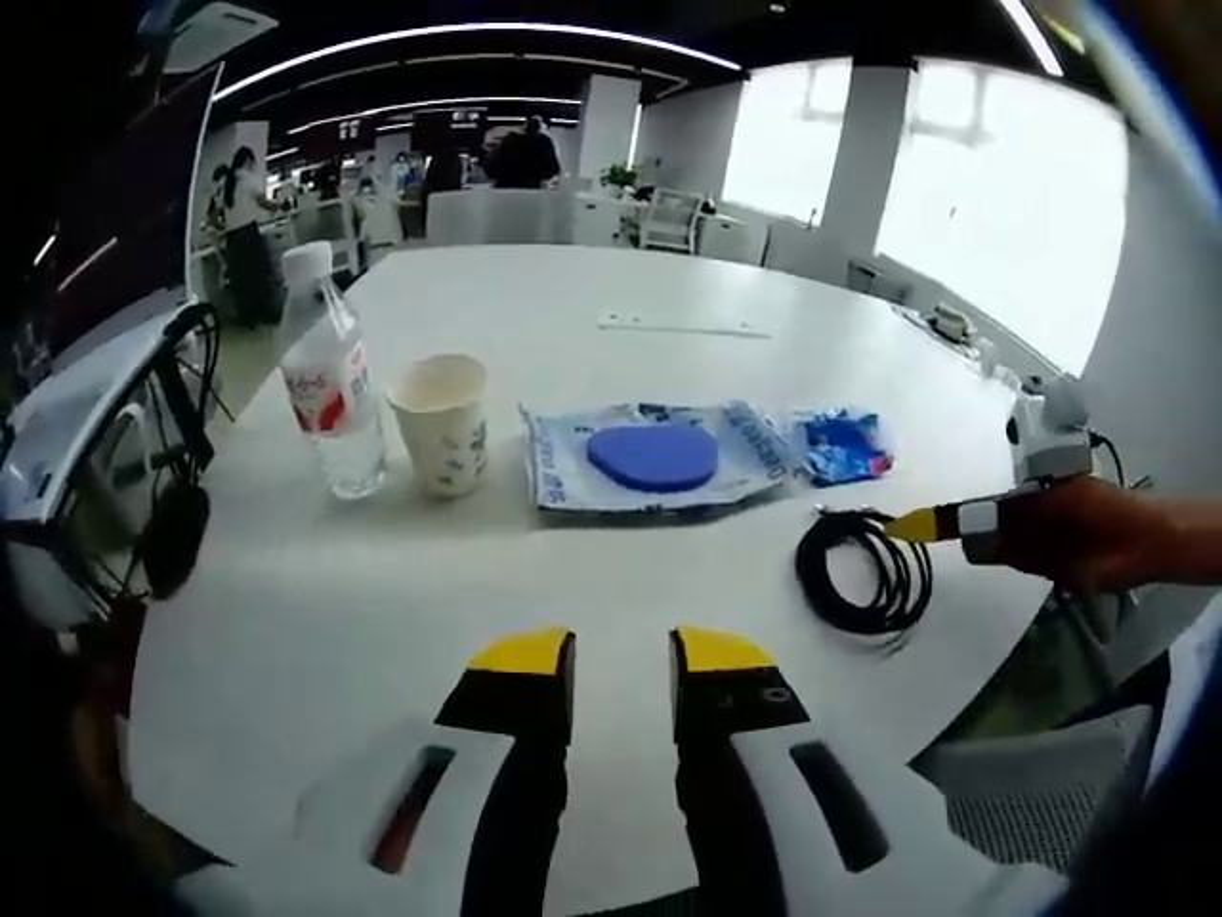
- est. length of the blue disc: 4.0 inches
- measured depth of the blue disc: 12.1 inches
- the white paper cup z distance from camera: 9.8 inches
